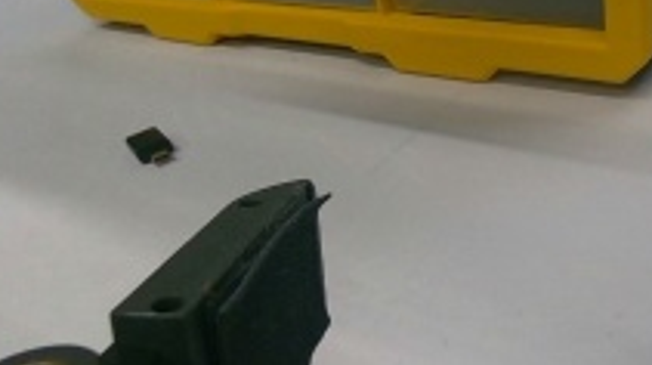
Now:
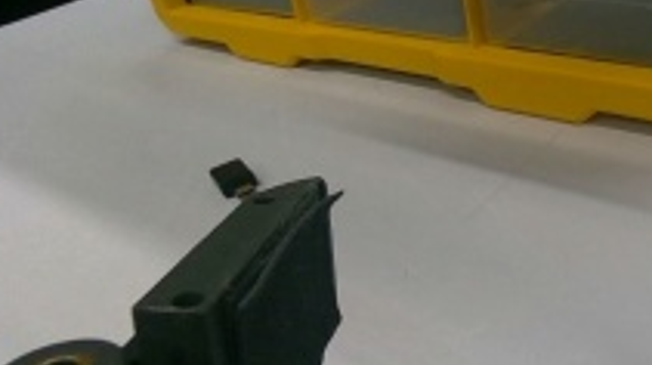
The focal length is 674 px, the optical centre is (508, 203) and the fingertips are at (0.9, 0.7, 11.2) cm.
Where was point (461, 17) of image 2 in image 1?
out of view
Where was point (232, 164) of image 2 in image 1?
[148, 133]
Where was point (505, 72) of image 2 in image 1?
[412, 37]
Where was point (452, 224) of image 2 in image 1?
[361, 174]
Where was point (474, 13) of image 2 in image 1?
out of view
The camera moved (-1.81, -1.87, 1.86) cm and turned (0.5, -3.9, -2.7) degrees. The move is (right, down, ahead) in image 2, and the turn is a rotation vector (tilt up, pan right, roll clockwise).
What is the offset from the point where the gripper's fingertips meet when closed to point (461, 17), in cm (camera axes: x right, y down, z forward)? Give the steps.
In image 1: out of view, so can't triangulate
Depth by eye ≈ 30.9 cm
Right of the camera = (x − centre x) × depth / focal length = (461 − 508) × 30.9 / 674 = -2.2 cm
Down from the camera = (y − centre y) × depth / focal length = (17 − 203) × 30.9 / 674 = -8.5 cm
Offset = (right, down, depth) − fingertips = (-2.2, -8.5, 30.9) − (0.9, 0.7, 11.2) = (-3.1, -9.2, 19.7) cm
Is that point where the fingertips would close? no
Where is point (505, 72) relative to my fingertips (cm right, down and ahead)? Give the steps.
In image 1: (412, 37)
Lens distortion: small
Corrected for the turn = (412, 37) rotated by (-0.5, 3.9, 2.7) degrees = (466, 41)
Shift in x = 466 − 505 = -39 px
Pixels from centre = 466 − 508 = -42 px
Depth = (focal length × move right − pixels from centre × move ahead) / shift = (674 × (-1.81) − (-42) × 1.86) / (-39) = (-1219.94 − (-78.12)) / (-39) = -1141.82 / (-39) = 29.3 cm
Right of the camera = (x − centre x) × depth / focal length = (505 − 508) × 29.3 / 674 = -0.1 cm
Down from the camera = (y − centre y) × depth / focal length = (72 − 203) × 29.3 / 674 = -5.7 cm
Offset = (right, down, depth) − fingertips = (-0.1, -5.7, 29.3) − (0.9, 0.7, 11.2) = (-1.0, -6.4, 18.1) cm
Is that point where the fingertips would close? no
